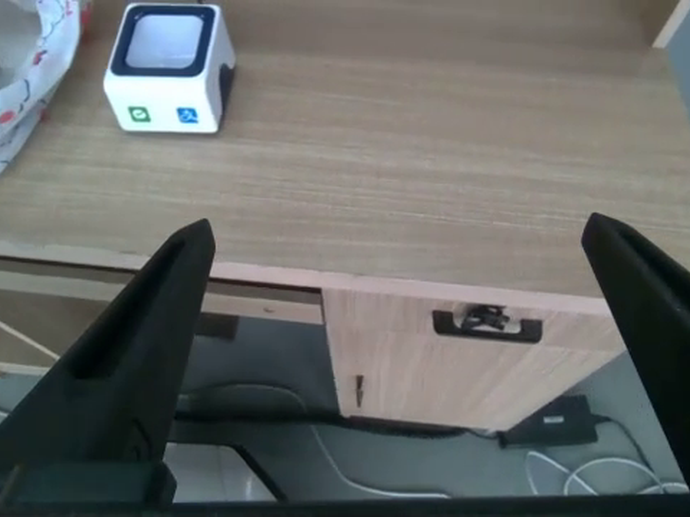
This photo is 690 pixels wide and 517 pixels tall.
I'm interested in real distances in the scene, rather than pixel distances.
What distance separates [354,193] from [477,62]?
232 millimetres

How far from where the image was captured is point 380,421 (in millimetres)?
1016

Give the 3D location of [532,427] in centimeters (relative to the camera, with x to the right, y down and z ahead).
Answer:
(40.2, 36.2, 98.5)

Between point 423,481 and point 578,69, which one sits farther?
point 423,481

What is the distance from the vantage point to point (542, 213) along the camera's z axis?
0.41m

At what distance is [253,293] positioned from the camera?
0.48 m

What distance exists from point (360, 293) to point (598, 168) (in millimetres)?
258

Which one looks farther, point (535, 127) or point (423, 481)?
point (423, 481)

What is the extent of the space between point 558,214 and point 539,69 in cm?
19.8

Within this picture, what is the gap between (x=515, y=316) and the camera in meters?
0.44

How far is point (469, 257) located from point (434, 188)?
0.08 meters

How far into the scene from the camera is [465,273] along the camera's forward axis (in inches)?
15.03

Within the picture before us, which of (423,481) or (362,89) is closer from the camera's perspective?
(362,89)

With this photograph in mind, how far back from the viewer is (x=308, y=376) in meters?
1.05

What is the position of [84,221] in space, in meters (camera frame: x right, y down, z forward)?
(-0.224, -0.032, 0.406)

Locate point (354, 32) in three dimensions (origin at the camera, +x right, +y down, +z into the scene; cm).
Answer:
(1.1, -26.6, 54.4)

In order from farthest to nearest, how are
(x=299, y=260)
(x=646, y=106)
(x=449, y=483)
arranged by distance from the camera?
(x=449, y=483)
(x=646, y=106)
(x=299, y=260)

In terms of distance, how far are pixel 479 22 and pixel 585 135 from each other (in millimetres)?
204

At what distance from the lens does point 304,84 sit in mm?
498

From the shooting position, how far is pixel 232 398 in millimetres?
1025

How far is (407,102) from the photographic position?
0.48 metres

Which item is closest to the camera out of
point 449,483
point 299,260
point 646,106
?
point 299,260

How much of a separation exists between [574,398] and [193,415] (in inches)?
32.83
